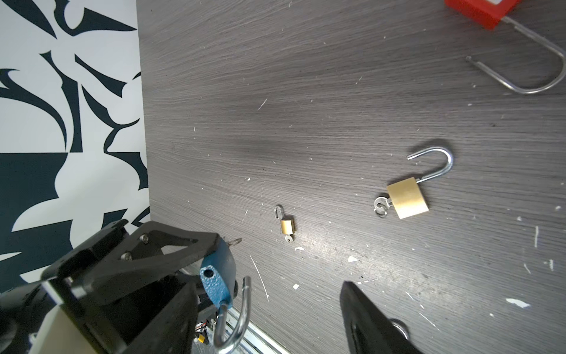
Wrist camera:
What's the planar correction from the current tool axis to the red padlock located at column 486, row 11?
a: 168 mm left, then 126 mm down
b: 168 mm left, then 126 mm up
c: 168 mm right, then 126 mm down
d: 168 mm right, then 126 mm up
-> d: 168 mm right, then 126 mm up
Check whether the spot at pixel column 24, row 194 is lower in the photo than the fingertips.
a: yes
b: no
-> b: no
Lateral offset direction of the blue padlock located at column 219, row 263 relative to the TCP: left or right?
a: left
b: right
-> a: left
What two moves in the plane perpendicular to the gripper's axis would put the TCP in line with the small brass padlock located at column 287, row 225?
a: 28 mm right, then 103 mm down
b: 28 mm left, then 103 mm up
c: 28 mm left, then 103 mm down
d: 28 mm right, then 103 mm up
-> a: 28 mm right, then 103 mm down
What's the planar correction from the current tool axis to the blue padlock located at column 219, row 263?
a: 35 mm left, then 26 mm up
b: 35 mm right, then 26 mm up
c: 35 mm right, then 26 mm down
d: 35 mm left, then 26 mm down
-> d: 35 mm left, then 26 mm down
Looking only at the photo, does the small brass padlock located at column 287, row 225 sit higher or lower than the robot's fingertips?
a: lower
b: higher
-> b: higher
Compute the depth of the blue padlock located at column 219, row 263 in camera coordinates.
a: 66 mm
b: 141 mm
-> b: 141 mm
